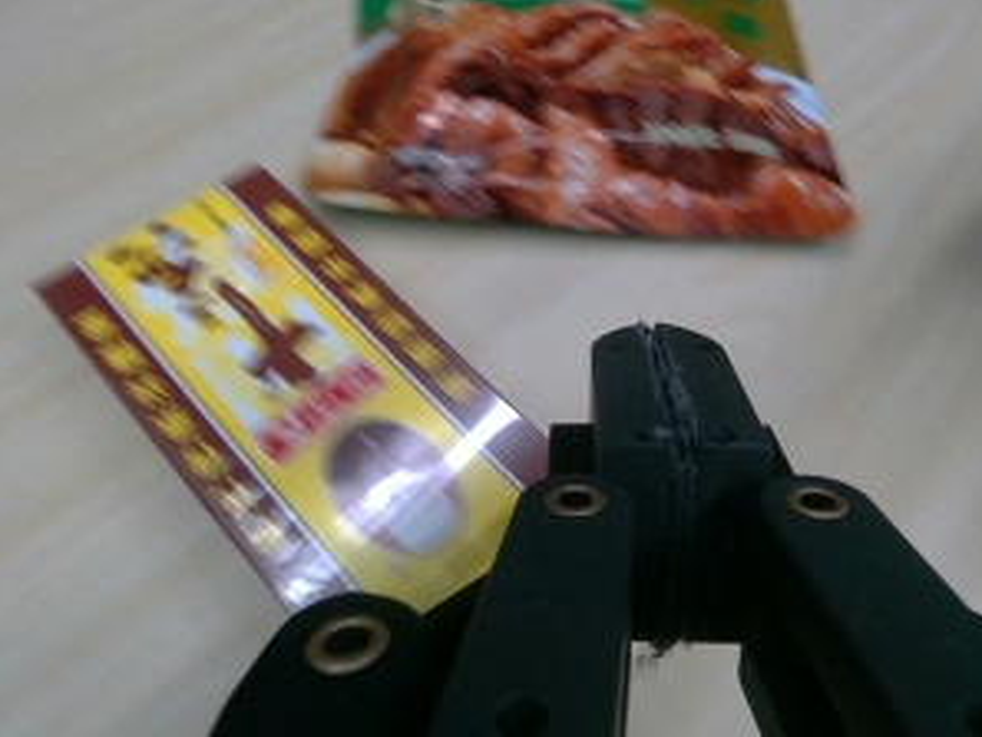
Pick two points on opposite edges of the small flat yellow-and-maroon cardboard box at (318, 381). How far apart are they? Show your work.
True size: about 5.7 cm
Edges: (194, 483), (409, 308)
Size in pixels = sqrt((409 - 194)^2 + (483 - 308)^2) = 277 px
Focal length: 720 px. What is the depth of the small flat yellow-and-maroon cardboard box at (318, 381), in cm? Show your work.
Depth = focal length * true size / size in pixels = 720 * 5.7 / 277 = 14.8 cm
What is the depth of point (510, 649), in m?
0.053
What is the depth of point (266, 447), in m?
0.146
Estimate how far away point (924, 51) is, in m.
0.272
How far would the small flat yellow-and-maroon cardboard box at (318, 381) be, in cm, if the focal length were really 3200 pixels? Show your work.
Depth = focal length * true size / size in pixels = 3200 * 5.7 / 277 = 65.8 cm
